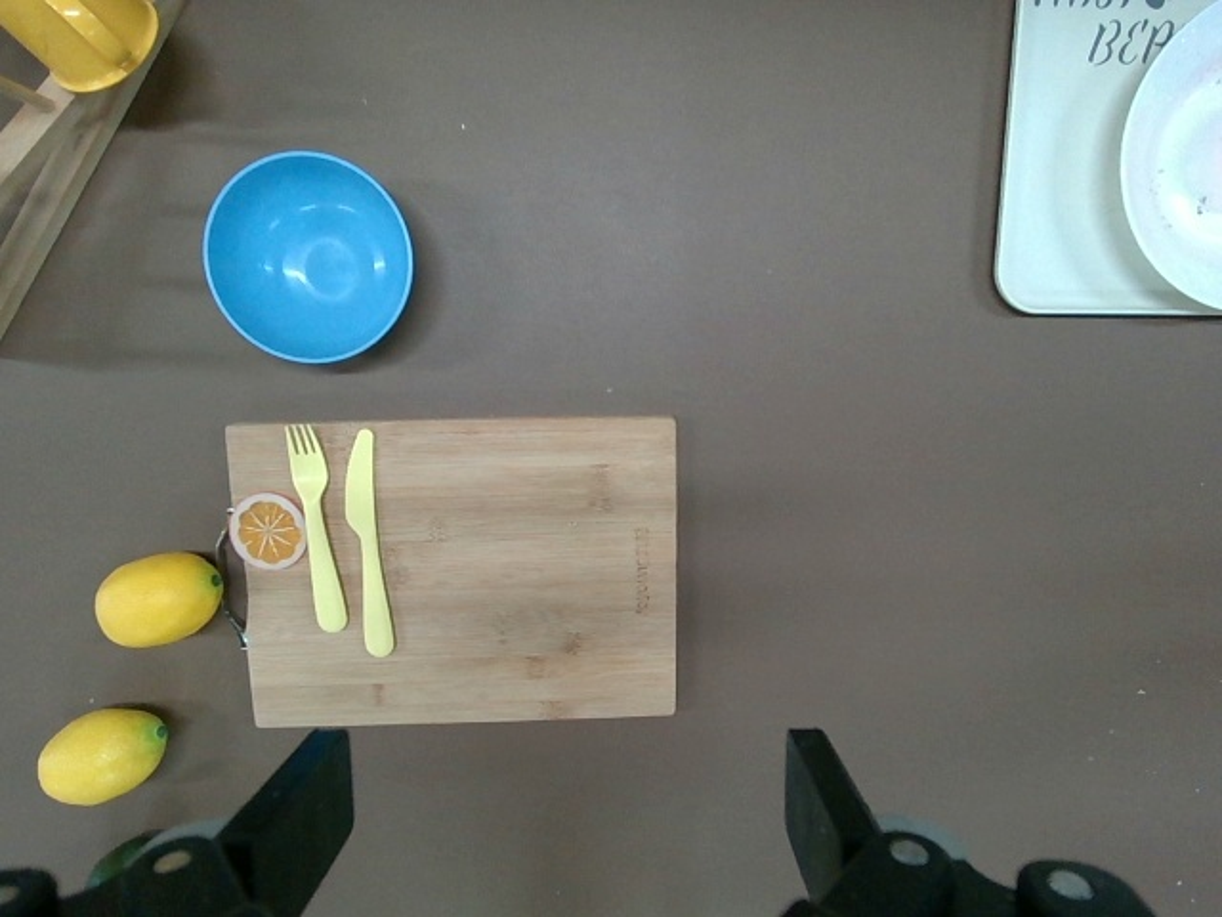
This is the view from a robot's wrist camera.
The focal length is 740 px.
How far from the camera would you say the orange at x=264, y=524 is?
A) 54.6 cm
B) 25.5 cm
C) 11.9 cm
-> A
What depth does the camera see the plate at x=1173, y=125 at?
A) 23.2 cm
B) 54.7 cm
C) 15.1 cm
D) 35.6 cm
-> B
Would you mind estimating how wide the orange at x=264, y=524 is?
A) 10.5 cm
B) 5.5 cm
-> B
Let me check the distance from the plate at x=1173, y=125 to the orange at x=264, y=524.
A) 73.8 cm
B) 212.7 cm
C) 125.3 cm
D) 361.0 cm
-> A
